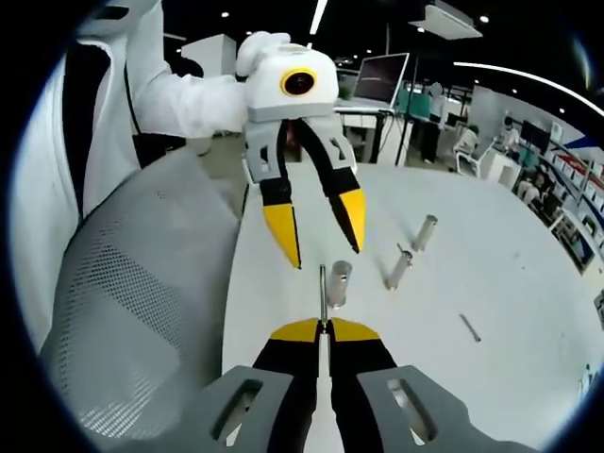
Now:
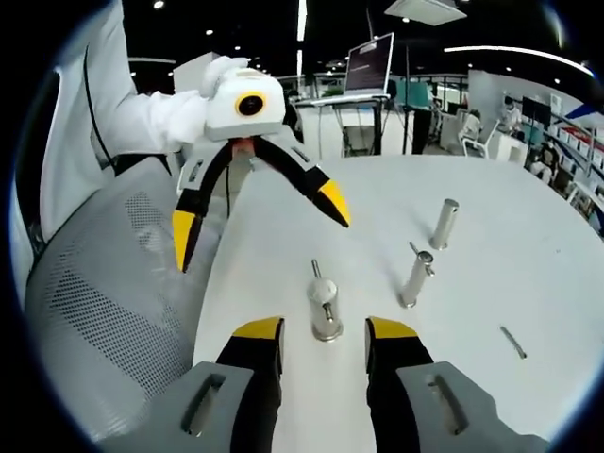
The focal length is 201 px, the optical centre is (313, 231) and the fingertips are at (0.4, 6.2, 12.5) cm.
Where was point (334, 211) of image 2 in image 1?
[346, 223]
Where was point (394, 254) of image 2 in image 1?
[383, 249]
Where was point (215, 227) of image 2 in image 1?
[235, 213]
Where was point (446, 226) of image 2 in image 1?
[425, 235]
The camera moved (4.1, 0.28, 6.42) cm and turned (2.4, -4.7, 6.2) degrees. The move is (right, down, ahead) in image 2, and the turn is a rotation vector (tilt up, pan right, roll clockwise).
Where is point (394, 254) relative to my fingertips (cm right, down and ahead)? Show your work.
Same point in image 1: (383, 249)
Lens distortion: too large to triangulate
Depth ≈ 22.4 cm
Right of the camera ≈ 9.7 cm
Down from the camera ≈ 2.7 cm
From the fingertips = (right, down, depth) - fingertips = (9.7, 2.7, 22.4) - (0.4, 6.2, 12.5) = (9.3, -3.5, 9.9) cm
Between the fingers? no
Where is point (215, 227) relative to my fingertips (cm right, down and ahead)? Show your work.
Same point in image 1: (235, 213)
Lens distortion: too large to triangulate
Depth ≈ 29.0 cm
Right of the camera ≈ -15.5 cm
Down from the camera ≈ -0.6 cm
From the fingertips = (right, down, depth) - fingertips = (-15.5, -0.6, 29.0) - (0.4, 6.2, 12.5) = (-15.9, -6.8, 16.5) cm
Between the fingers? no
